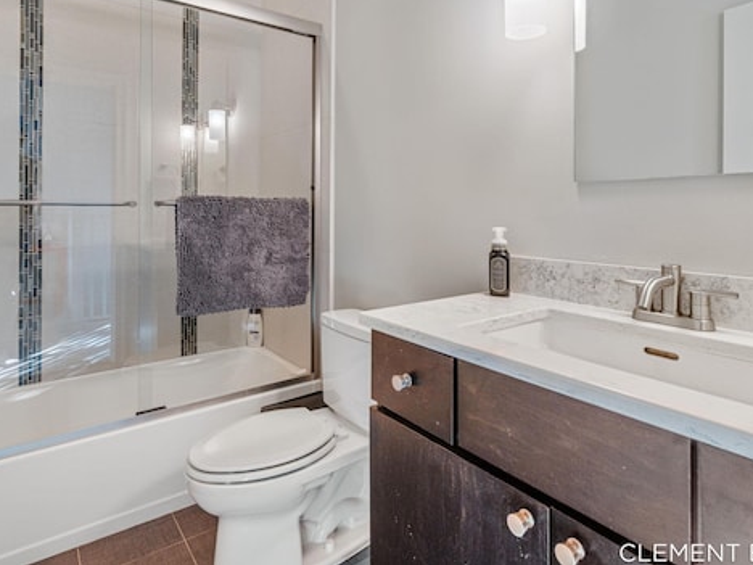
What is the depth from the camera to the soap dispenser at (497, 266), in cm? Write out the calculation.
Edge pixels: (499, 226), (498, 296)
Actual span parallel to the image plane ≈ 18.8 cm
Span in pixels = √((499 - 498)² + (296 - 226)²) = 70 px
Focal length ≈ 440 px
Distance = focal length · actual span / span in pixels = 440 · 18.8 / 70 = 118.2 cm
